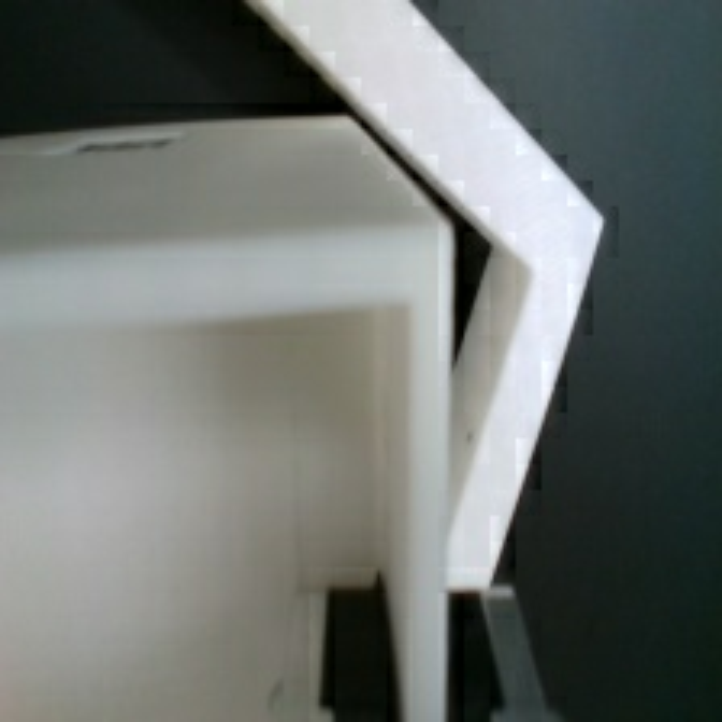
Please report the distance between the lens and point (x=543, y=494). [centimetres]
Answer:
I'd estimate 22.0 cm.
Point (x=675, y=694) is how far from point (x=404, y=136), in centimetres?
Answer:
Roughly 22.4 cm.
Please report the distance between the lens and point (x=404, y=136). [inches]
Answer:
Point (x=404, y=136) sits about 6.0 in away.
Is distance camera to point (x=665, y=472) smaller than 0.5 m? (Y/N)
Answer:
Y
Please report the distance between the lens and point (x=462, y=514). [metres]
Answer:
That's 0.180 m.
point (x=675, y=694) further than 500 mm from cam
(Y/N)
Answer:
N
